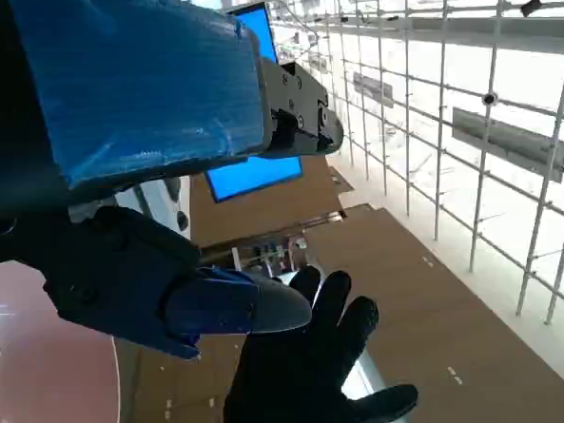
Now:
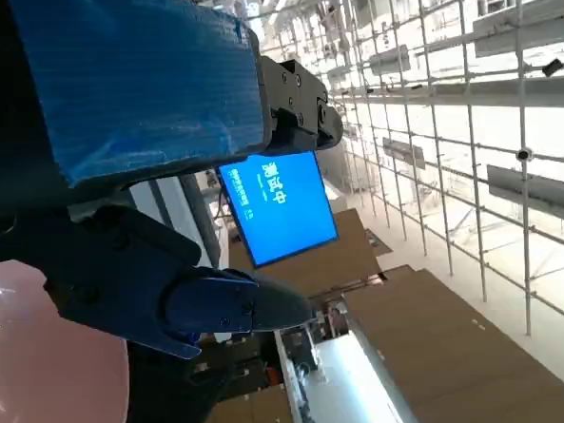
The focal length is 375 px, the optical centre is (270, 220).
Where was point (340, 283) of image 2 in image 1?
[301, 220]
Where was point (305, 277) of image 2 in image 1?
[268, 212]
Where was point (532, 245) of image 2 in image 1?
[484, 189]
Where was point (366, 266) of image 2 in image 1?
[328, 205]
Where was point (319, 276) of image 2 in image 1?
[281, 211]
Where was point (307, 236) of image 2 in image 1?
[271, 171]
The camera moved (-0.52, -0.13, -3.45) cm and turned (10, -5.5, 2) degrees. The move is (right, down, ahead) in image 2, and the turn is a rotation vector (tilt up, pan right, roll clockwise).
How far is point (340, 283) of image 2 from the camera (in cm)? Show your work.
In image 1: (301, 220)
Lens distortion: small
With the camera's turn undone = (301, 220) rotated by (-10, 5.5, -2) degrees = (340, 285)
Shift in y = 285 - 283 = 2 px, too small to triangulate
Estimated depth ~ 400.4 cm
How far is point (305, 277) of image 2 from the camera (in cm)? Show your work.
In image 1: (268, 212)
Lens distortion: small
With the camera's turn undone = (268, 212) rotated by (-10, 5.5, -2) degrees = (305, 277)
Shift in x = 305 - 305 = 0 px, too small to triangulate
Estimated depth ~ 401.9 cm
